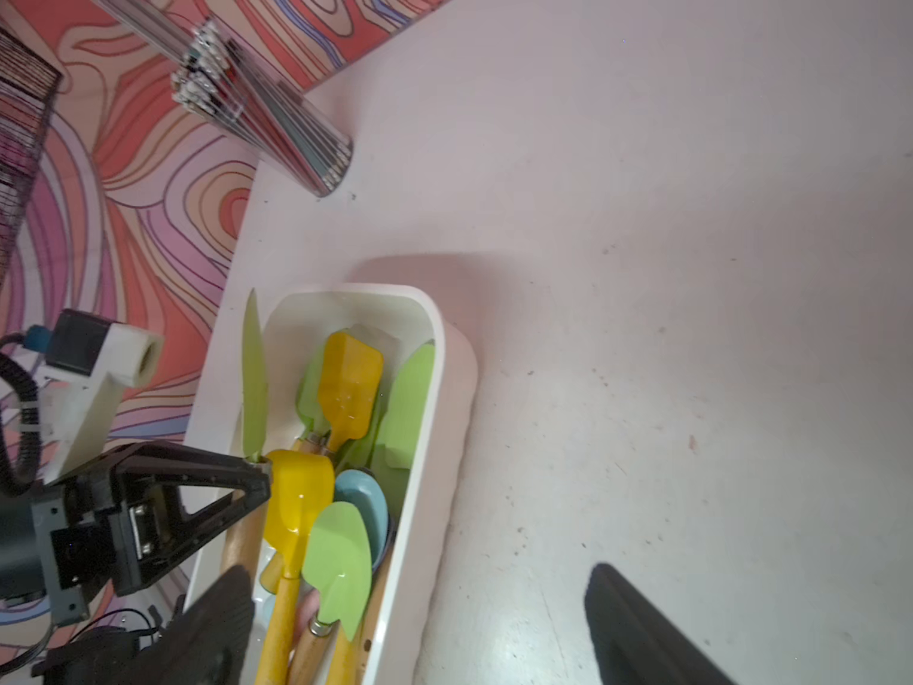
Q1. Suppose a robot must pull the shovel at 300,492, not push it, so it lines up with the image centre. Which side of the shovel at 300,492 should the gripper hold, right or left?
A1. right

Q2. With y pointing up, when moving the mouse from the shovel at 300,492 to the wooden handle at 276,647, is the vertical offset positive or negative?
A2. negative

Q3. Is the statement 'the wooden handle at 276,647 is to the left of the gripper, as the camera sees it' false or true?
A3. true

Q4. Going to the shovel at 300,492 and then back again, does the gripper move rightward first, in the camera's view?
A4. no

Q5. For someone facing the lens head-on, which arm, right or left, could reach the wooden handle at 276,647 without crossing their body?
A5. right

